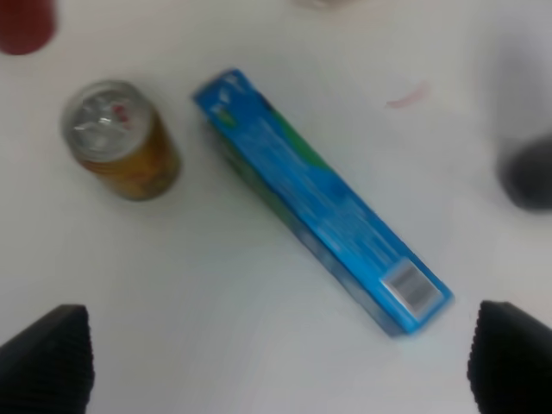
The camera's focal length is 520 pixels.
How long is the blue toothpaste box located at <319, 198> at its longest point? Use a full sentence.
The real-world length of the blue toothpaste box located at <319, 198> comes to approximately 22.8 centimetres.
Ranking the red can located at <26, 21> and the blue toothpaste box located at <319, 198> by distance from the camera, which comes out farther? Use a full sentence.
As for the red can located at <26, 21> and the blue toothpaste box located at <319, 198>, the farther away is the red can.
